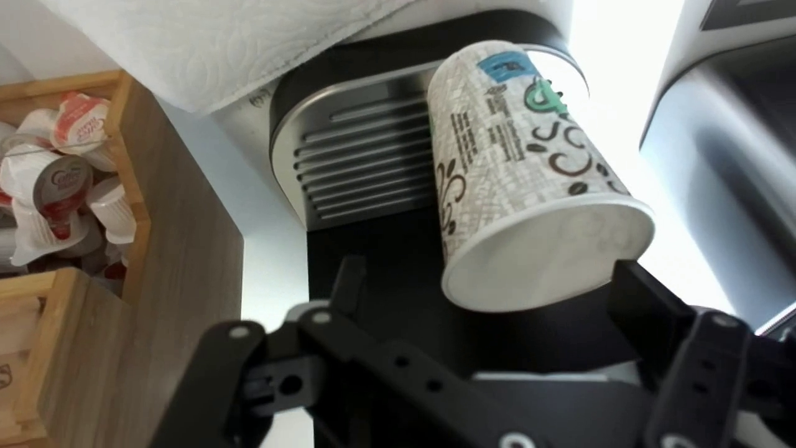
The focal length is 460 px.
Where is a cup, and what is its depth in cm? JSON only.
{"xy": [497, 137], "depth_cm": 18.4}
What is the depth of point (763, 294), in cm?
29.4
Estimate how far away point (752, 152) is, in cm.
28.0
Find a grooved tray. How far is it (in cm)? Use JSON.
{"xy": [367, 162], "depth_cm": 28.6}
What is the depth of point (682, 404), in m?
0.078
